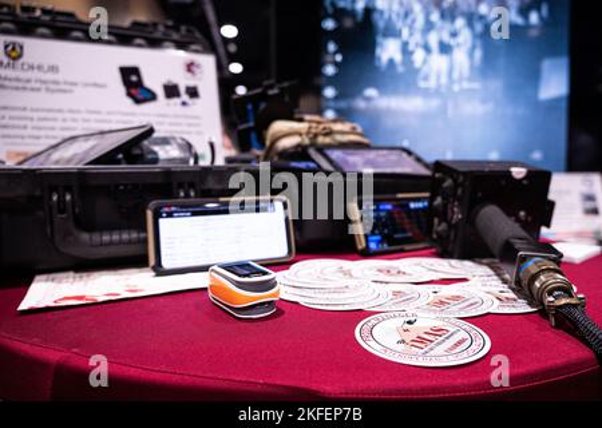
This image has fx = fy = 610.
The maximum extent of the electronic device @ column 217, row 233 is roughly 7 in.
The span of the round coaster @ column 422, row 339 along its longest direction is 4 in.
